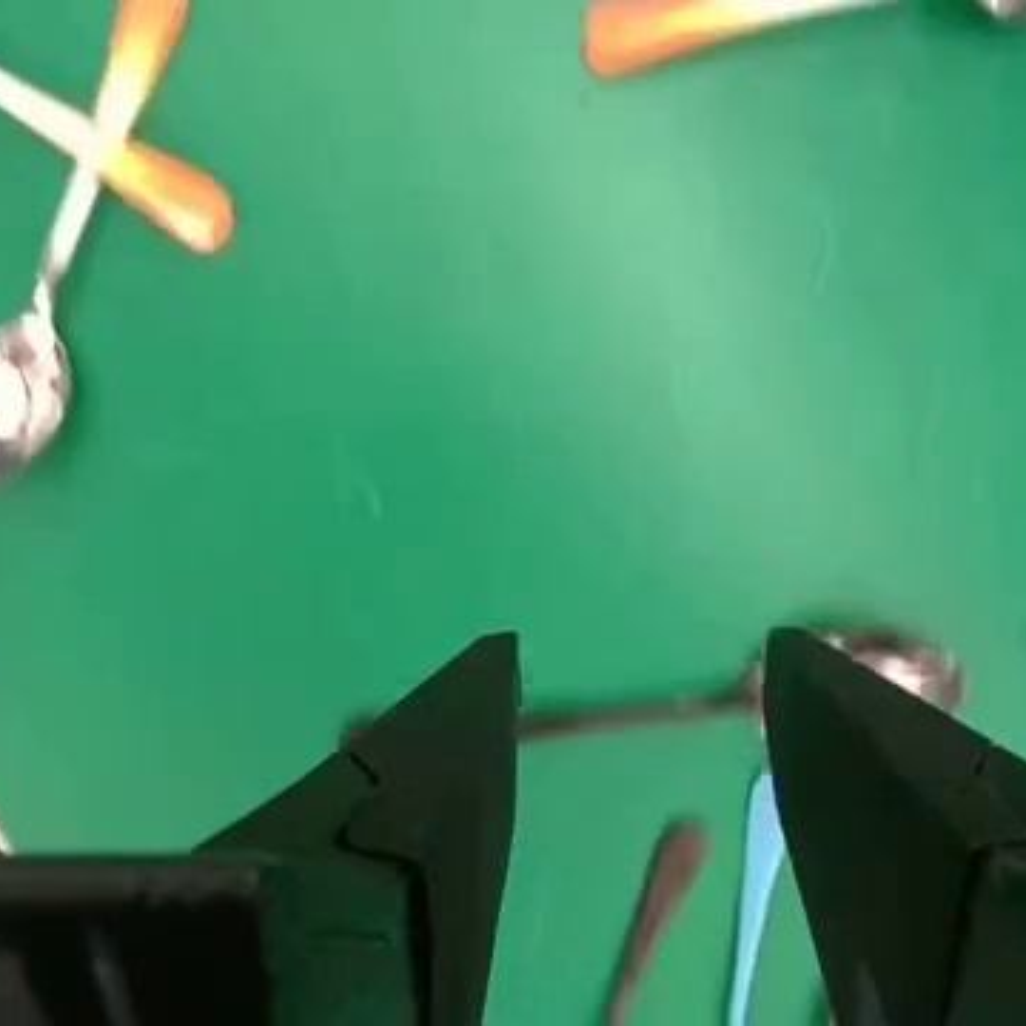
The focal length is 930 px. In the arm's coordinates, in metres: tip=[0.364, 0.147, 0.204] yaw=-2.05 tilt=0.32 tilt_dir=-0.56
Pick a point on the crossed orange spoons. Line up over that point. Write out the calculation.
Crossed orange spoons: at (92, 152)
Spot straight below the gripper: (558, 541)
Offset right in the image ~ -0.148 m
Offset up in the image ~ 0.124 m
Image right, in the arm's axes = (cos(yaw), sin(yaw)) = (cos(-2.05), sin(-2.05)) = (-0.461, -0.887)
Image up, in the arm's axes = (-sin(yaw), cos(yaw)) = (0.887, -0.461)
Move = offset right * image right + offset up * image up = -0.148 * (-0.461, -0.887) + 0.124 * (0.887, -0.461) = (0.178, 0.074) m
New position = tip + move = (0.364, 0.147) + (0.178, 0.074) = (0.542, 0.221) m
Distance to move = sqrt(0.178**2 + 0.074**2) = 0.193 m
Lined up already (within 0.02 m)? 0.193 >= 0.02, so no
